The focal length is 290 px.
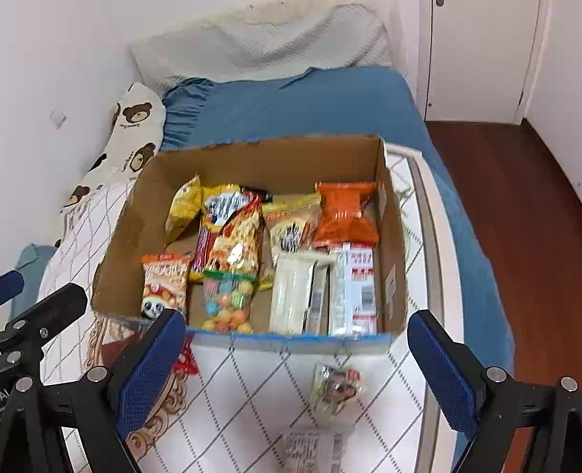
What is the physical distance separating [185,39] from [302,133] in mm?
982

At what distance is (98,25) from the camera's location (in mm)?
1048

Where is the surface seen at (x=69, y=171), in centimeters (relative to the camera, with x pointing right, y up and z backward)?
(-103.3, 29.6, -105.8)

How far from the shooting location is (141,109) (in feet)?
4.224

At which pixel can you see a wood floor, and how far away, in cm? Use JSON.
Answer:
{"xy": [545, 241], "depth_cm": 111.9}

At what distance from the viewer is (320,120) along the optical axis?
1167mm

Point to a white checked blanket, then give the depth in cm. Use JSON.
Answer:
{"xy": [250, 421], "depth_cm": 28.9}

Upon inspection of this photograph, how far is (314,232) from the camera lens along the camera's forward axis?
0.379m

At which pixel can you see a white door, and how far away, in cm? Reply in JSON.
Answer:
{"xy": [483, 12], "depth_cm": 105.7}

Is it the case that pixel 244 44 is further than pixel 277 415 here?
Yes

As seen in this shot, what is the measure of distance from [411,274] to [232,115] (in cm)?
123.3

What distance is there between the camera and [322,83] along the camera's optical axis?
4.411 feet

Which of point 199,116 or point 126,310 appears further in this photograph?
point 199,116

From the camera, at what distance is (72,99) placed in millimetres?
1013

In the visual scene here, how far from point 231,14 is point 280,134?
0.821m

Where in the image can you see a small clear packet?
[338, 386]

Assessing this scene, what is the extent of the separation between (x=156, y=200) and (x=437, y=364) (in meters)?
0.430

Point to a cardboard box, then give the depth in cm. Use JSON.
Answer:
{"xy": [393, 241], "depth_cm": 30.1}

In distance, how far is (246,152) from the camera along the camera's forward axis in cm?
39.0

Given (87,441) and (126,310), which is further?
(126,310)

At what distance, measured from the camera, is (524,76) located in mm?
1326

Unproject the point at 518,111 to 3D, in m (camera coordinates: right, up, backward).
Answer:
(1.710, 0.932, -1.563)

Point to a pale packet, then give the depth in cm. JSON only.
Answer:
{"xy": [314, 459], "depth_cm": 25.5}
